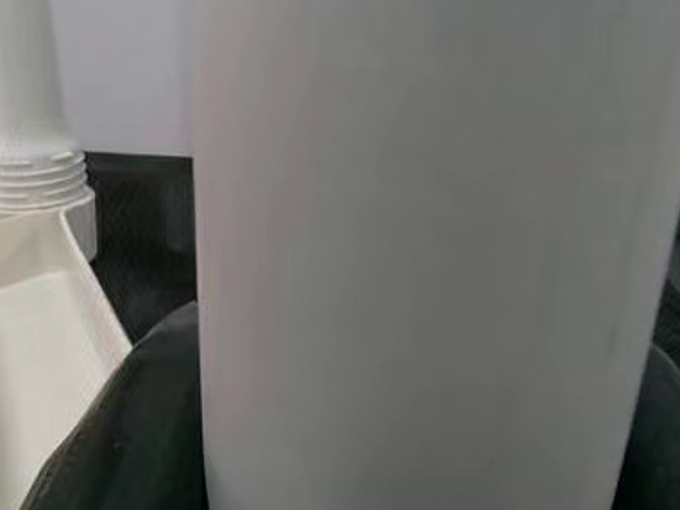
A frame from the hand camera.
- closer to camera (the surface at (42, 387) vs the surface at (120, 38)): surface at (42, 387)
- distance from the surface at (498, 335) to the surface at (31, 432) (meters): 0.198
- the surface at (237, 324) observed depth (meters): 0.056
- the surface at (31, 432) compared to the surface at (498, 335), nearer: surface at (498, 335)
